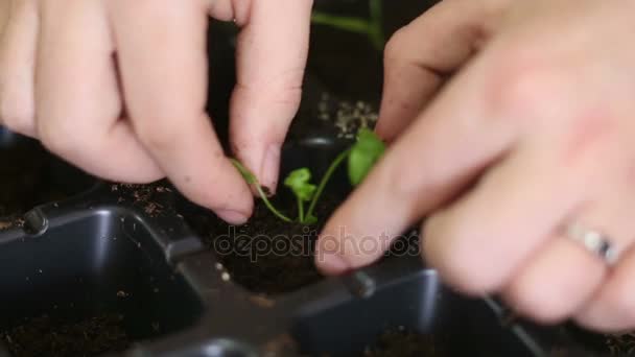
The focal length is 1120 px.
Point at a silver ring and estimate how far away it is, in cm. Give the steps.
Pixel: (593, 242)
Endpoints: (569, 225), (616, 258)
Apparent size = sqrt((616 - 569)^2 + (258 - 225)^2) = 57 px
True size ≈ 1.6 cm
Distance from the camera = focal length * true size / apparent size = 1120 * 1.6 / 57 = 31.4 cm
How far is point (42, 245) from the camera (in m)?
0.397
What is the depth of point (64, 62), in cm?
36.0
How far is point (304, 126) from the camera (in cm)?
44.9
